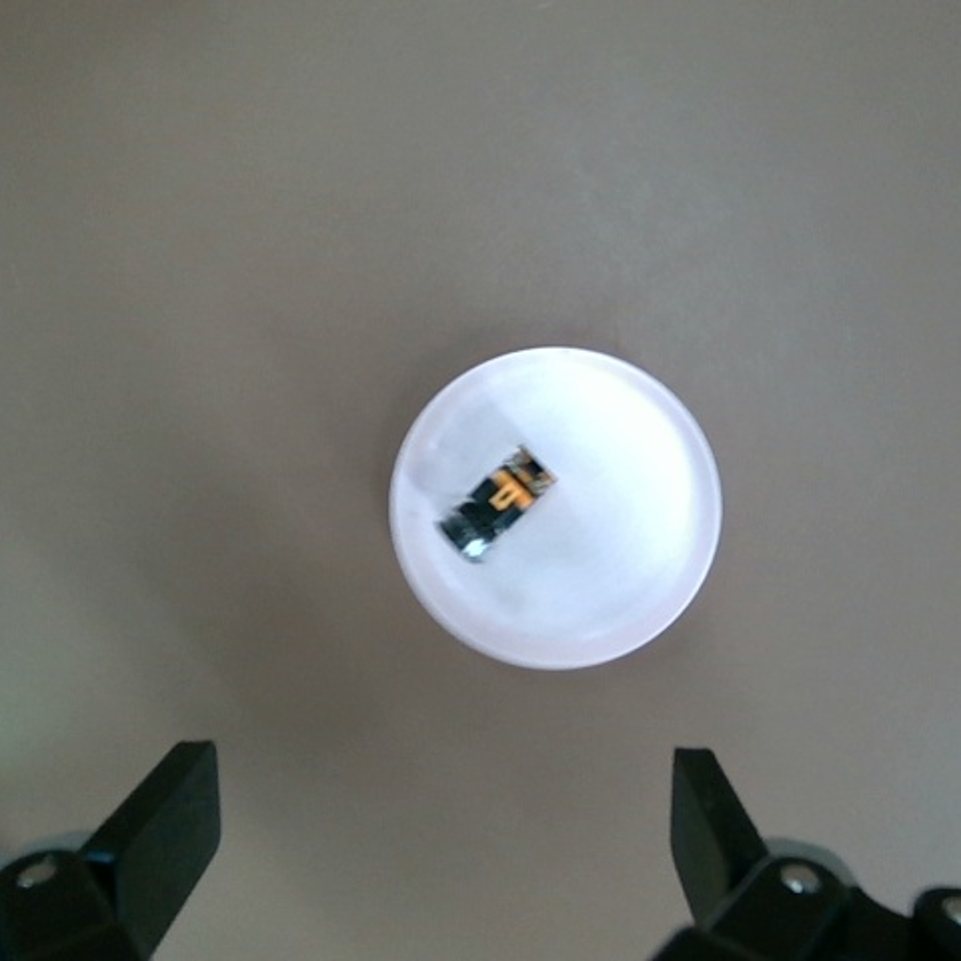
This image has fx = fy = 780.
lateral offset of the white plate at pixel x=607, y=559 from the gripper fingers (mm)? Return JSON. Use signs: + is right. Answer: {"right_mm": 74}
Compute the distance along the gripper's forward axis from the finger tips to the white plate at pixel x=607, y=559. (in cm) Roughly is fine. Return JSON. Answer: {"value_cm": 29}
